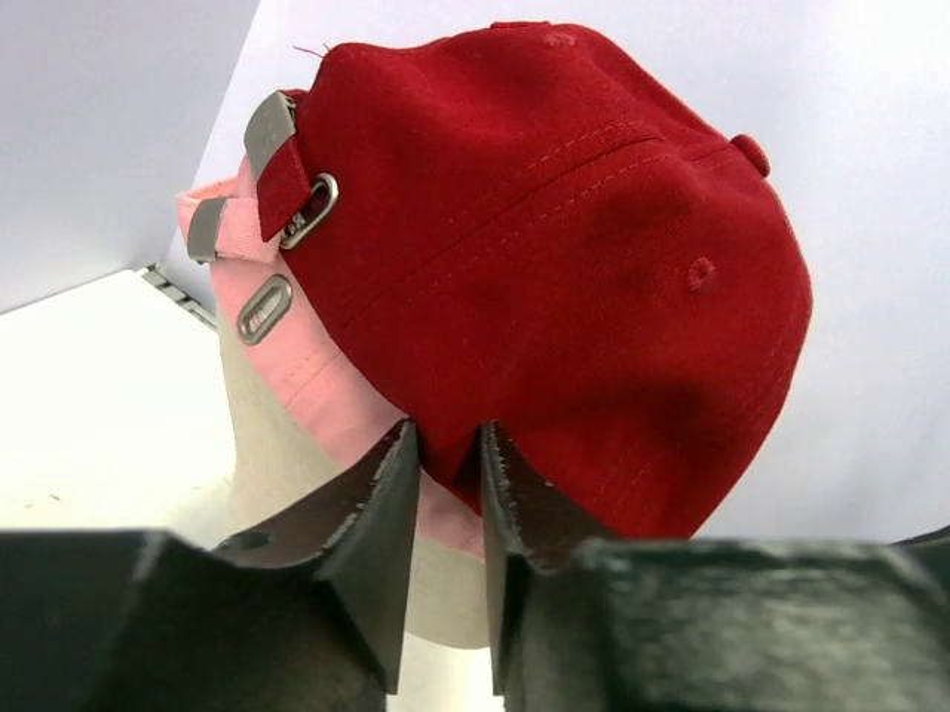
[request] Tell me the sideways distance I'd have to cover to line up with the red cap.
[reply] 23 mm right
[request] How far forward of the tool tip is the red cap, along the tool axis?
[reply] 24 mm
